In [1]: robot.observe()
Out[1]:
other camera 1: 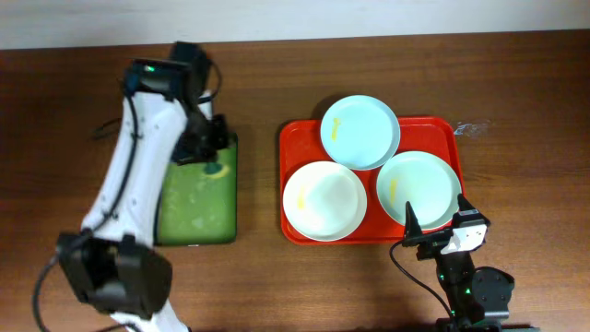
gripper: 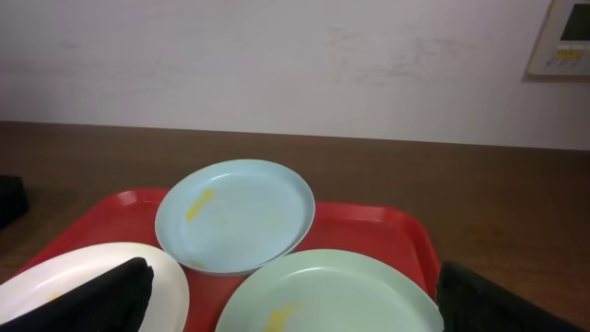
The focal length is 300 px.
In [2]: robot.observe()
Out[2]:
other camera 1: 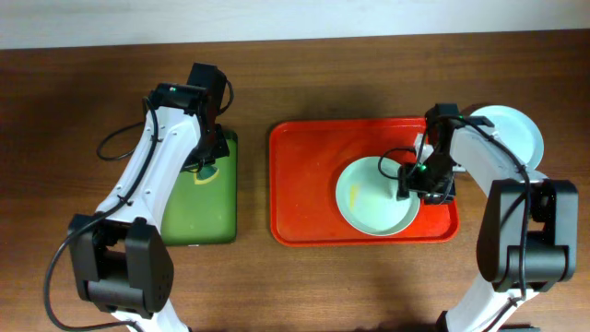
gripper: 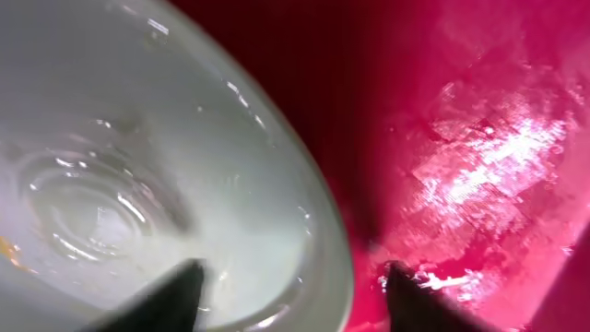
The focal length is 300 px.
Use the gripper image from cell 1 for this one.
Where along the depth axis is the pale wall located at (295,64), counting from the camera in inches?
~21.9in
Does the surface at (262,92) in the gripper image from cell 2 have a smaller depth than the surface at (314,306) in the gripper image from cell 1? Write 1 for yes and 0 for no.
1
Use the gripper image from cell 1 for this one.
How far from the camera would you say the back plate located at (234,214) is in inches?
~14.8in
